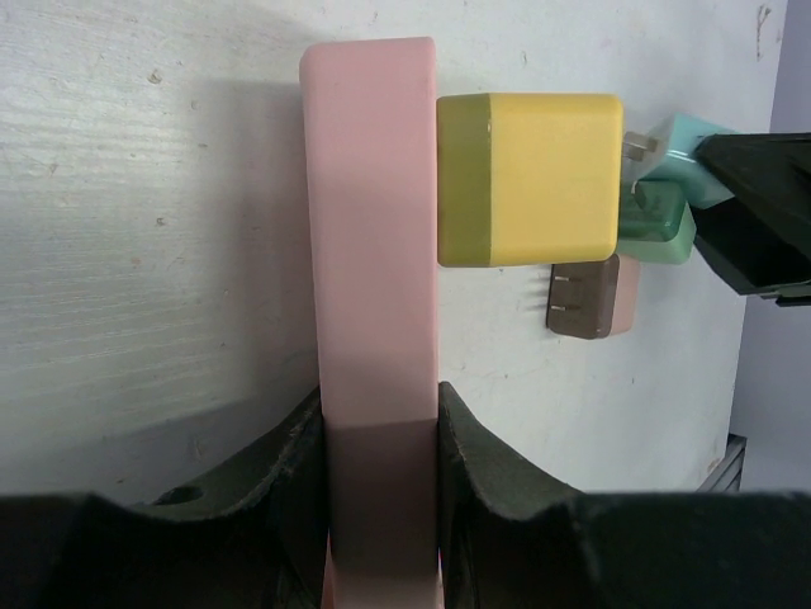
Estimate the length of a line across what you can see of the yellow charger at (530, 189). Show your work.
Physical span ≈ 3.9 cm
Edge pixels: (530, 94), (530, 263)
Apparent span = 263 - 94 = 169 px
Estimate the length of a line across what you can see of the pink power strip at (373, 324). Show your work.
Physical span ≈ 2.6 cm
Edge pixels: (317, 325), (436, 323)
Apparent span = √((436 - 317)² + (325 - 323)²) = 119 px
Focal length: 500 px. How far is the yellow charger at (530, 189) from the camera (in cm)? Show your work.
Depth = focal length × physical span / apparent span = 500 × 3.9 / 169 = 11.5 cm
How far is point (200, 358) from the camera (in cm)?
12.2
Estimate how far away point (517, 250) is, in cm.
11.6
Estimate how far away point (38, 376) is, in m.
0.099
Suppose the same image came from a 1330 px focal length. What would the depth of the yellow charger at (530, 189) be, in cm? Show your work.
Depth = focal length × physical span / apparent span = 1330 × 3.9 / 169 = 30.7 cm
